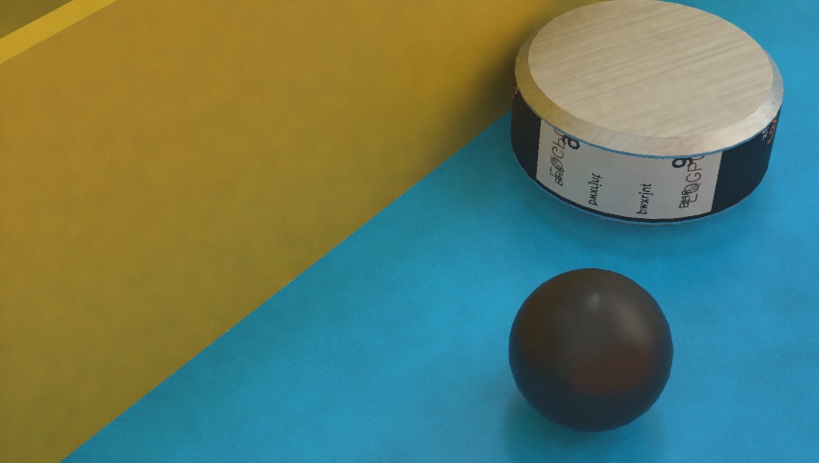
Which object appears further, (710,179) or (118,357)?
(710,179)

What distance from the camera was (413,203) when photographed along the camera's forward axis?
0.44 metres

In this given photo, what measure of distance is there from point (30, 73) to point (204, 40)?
2.06 inches

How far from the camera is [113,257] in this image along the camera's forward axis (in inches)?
13.45

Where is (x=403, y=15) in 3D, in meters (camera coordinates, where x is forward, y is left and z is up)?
(0.399, 0.002, 0.062)

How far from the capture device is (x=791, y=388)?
1.248 feet

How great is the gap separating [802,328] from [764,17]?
0.17 metres

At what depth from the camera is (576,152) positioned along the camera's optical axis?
1.372 feet

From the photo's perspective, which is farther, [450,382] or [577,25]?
[577,25]

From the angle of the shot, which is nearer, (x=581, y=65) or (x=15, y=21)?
(x=581, y=65)

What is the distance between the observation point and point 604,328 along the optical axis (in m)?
0.34

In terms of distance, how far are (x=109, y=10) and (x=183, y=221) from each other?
0.234ft

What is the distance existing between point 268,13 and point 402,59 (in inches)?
2.69

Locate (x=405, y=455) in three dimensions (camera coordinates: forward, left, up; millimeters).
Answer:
(362, 1, -59)

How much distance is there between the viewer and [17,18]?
0.52 metres

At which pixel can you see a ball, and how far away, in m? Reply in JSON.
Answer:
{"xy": [590, 350], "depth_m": 0.340}

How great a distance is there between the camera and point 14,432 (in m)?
0.34

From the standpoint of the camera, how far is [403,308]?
1.324 feet
